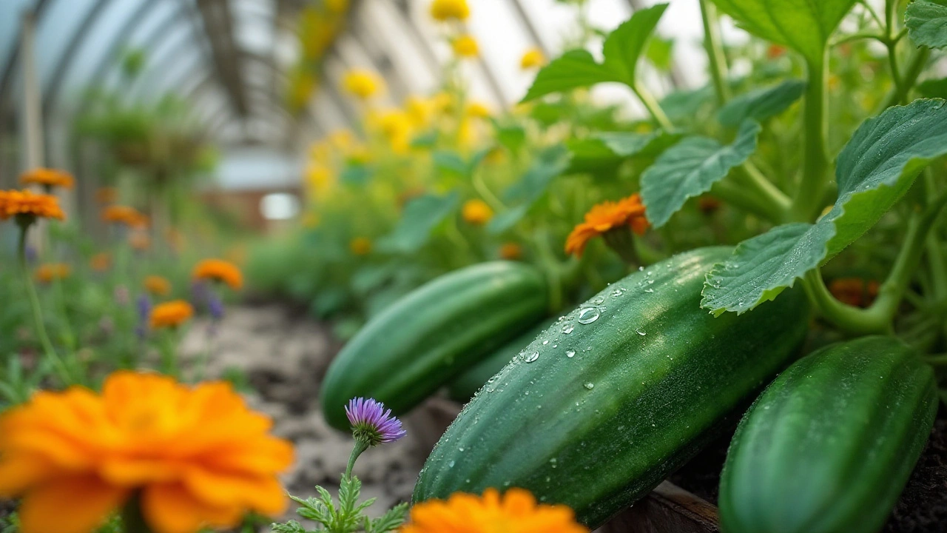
Tell me the distance from the viewpoint to the cucumber with water droplets at x=615, y=393. In inches, please. Tell me briefly.
That's 15.9 inches.
Sanity check: how long is the orange marigold flower at x=608, y=222 really? In inches, please. Tell me briefly.
It's 2.1 inches long.
Hey, how wide's the cucumber with water droplets at x=615, y=393? In inches, please. Tell me briefly.
Close to 3.6 inches.
What's the end-to-end length of the purple aster flower at x=373, y=422? In inches, please. Tell me briefly.
About 1.2 inches, I think.
